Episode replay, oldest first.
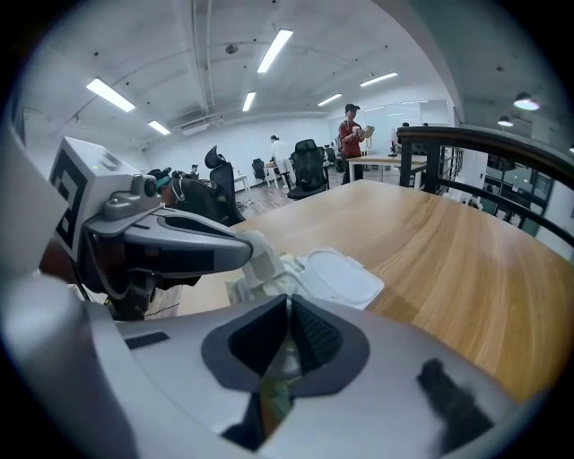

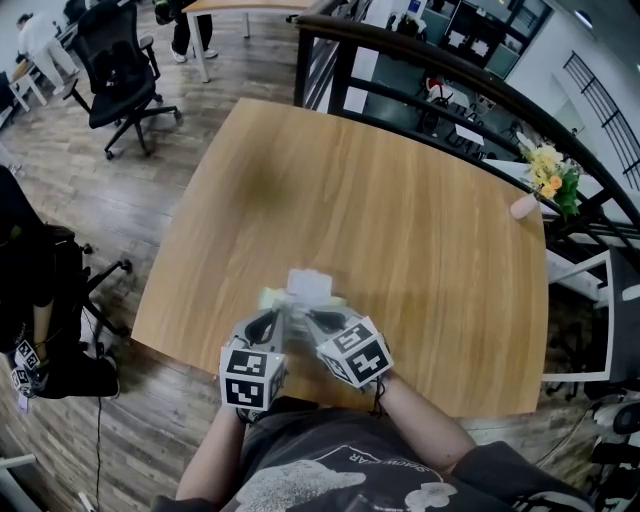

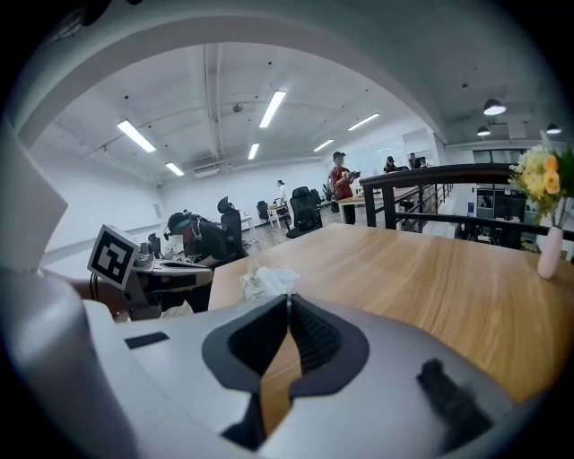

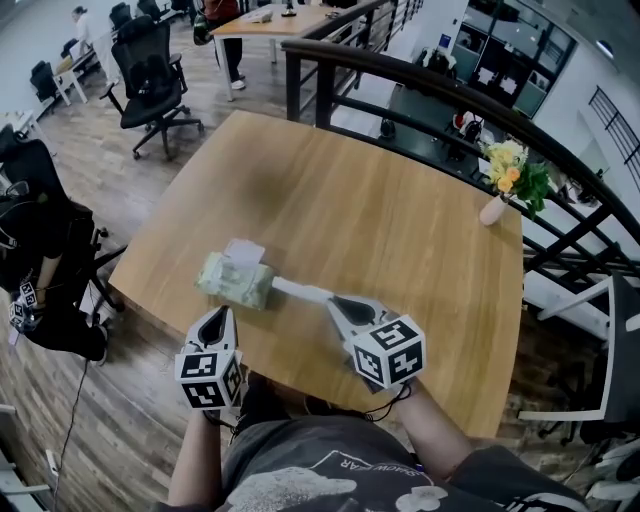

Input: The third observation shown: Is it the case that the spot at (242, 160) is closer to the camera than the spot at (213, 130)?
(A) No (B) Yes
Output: A
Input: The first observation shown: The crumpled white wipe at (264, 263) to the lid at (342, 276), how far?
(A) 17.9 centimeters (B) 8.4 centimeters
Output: B
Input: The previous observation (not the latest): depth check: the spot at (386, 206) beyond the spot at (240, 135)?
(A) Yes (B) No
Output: B
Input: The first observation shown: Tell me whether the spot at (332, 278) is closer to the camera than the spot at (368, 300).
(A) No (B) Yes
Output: A
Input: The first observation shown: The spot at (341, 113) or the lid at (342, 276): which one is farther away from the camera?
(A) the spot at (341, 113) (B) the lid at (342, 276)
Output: A
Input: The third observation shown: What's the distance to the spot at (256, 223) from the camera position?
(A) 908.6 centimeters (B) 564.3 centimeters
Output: B
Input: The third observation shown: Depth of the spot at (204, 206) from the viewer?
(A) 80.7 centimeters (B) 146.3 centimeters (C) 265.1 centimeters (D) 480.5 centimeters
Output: D
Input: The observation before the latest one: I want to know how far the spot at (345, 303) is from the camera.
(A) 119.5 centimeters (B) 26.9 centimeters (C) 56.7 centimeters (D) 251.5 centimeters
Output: B
